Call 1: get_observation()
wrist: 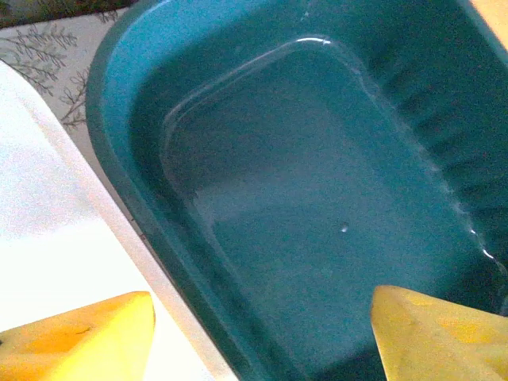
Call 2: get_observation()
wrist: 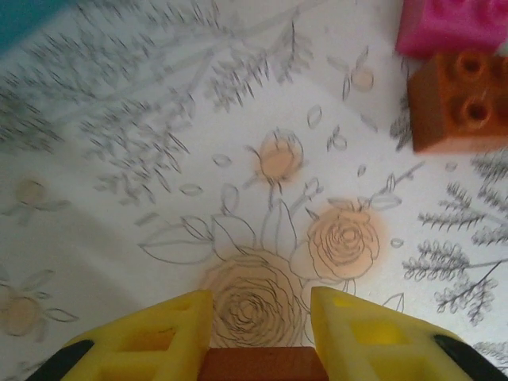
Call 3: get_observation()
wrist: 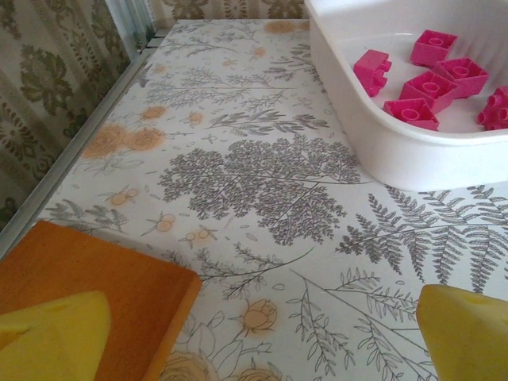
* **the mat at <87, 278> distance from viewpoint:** 7 in
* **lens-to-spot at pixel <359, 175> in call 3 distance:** 9 in
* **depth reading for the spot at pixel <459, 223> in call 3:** 8 in
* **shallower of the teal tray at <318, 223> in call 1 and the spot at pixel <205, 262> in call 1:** the spot at pixel <205, 262> in call 1
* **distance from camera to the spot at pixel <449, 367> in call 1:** 2 in
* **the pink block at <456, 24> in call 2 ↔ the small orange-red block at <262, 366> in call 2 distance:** 5 in
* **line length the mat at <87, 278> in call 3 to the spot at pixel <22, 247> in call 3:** 2 in
